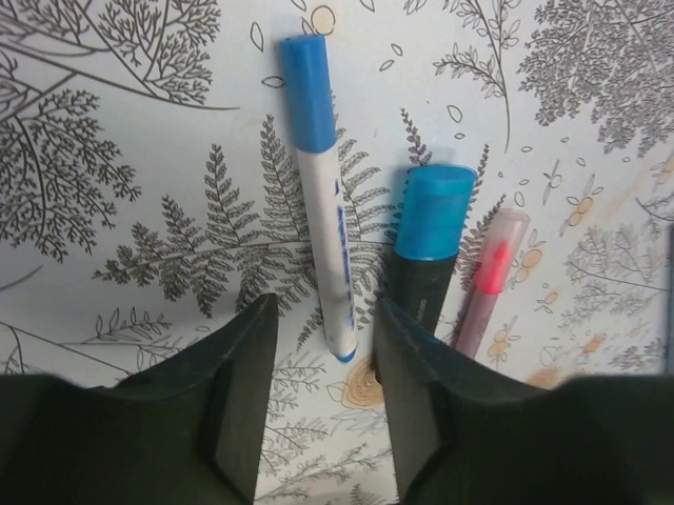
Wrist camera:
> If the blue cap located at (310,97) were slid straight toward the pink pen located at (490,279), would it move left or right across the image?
Right.
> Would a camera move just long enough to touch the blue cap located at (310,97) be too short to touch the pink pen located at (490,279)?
Yes.
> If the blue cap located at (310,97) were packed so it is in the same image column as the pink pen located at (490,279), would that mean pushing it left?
No.
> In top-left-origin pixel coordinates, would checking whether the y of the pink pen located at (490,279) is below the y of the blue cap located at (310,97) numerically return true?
No.
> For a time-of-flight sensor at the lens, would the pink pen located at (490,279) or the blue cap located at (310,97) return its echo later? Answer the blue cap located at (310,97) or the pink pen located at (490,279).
The pink pen.
